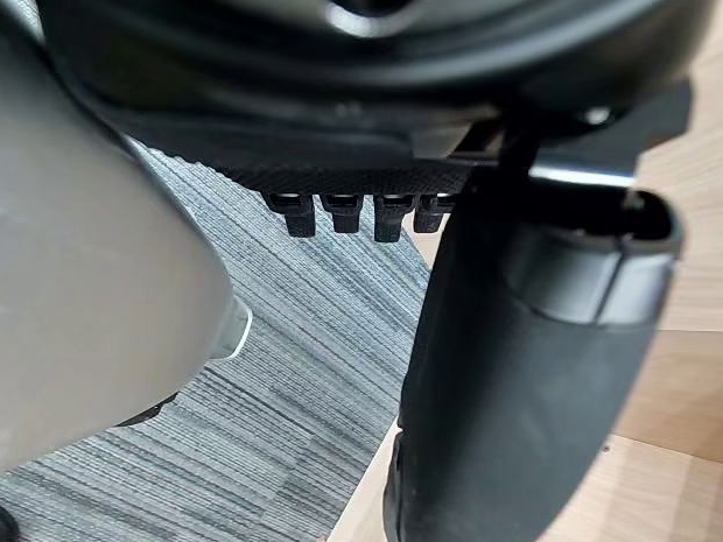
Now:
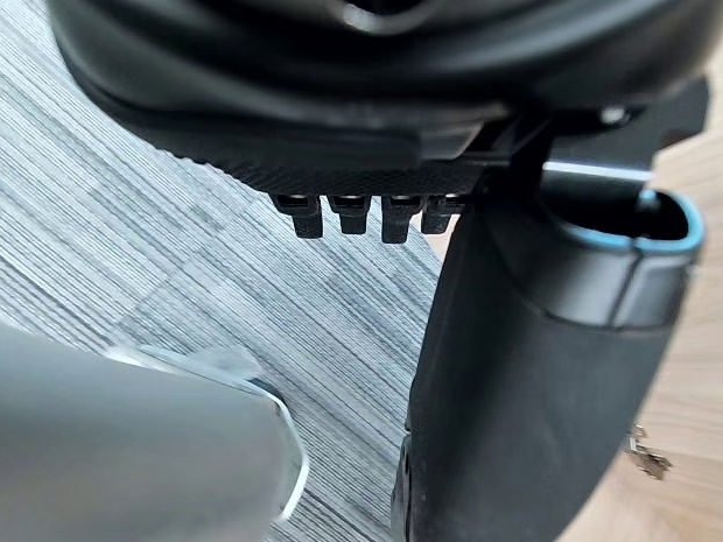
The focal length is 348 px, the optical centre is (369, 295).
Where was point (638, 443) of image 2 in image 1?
hidden
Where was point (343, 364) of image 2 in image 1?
[262, 262]
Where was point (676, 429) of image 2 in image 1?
hidden
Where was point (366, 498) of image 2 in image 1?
[289, 387]
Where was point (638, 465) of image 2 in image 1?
hidden
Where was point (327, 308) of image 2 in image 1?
[241, 204]
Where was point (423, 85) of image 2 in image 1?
on the gripper
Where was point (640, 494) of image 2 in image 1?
hidden
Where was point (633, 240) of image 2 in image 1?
on the gripper
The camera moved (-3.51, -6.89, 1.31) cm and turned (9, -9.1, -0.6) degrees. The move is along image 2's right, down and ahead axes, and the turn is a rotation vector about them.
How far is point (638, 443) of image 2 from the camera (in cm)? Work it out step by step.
In image 1: hidden, so can't triangulate
Depth ≈ 44.7 cm
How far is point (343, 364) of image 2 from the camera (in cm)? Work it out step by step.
In image 1: (262, 262)
Lens distortion: small
With the camera's turn undone = (262, 262) rotated by (-9, 9.1, 0.6) degrees = (320, 316)
Shift in y = 316 - 364 = -48 px
Pixels from centre = 316 - 295 = 21 px
Depth = (focal length · move down - pixels from centre · move ahead) / shift = (348 · (-6.89) - 21 · 1.31) / (-48) = (-2397.72 - 27.51) / (-48) = -2425.23 / (-48) = 50.5 cm
